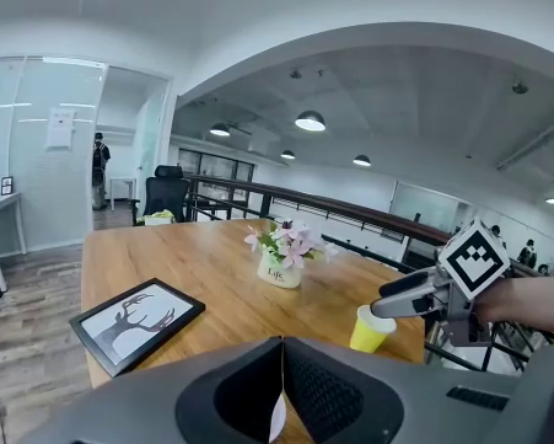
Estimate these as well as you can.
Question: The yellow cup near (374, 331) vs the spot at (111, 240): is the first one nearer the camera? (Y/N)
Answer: Y

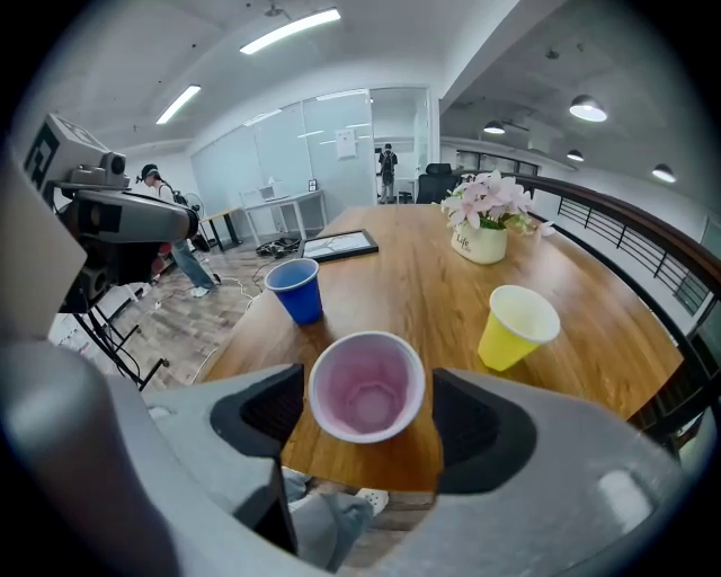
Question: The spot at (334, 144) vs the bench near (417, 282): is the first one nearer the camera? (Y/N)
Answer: N

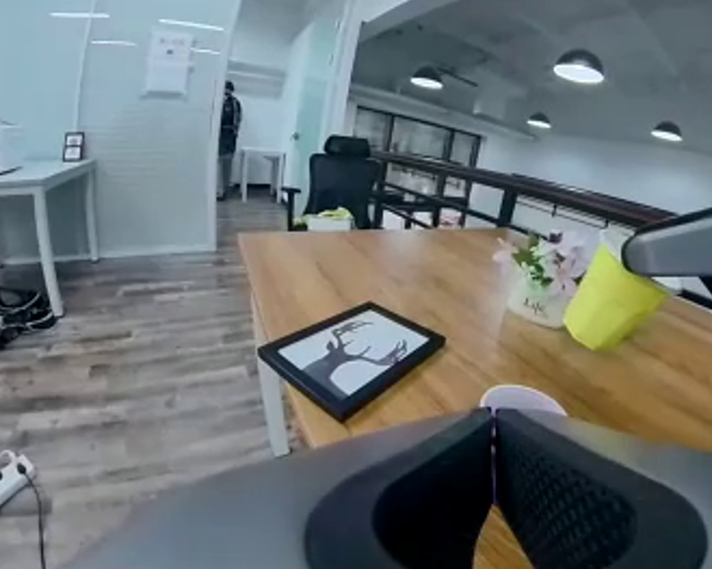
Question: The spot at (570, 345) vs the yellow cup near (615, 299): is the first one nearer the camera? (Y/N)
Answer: N

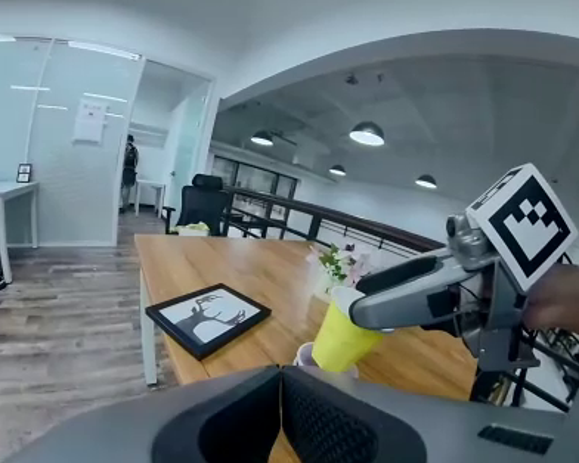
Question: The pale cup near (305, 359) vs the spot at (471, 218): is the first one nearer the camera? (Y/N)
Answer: N

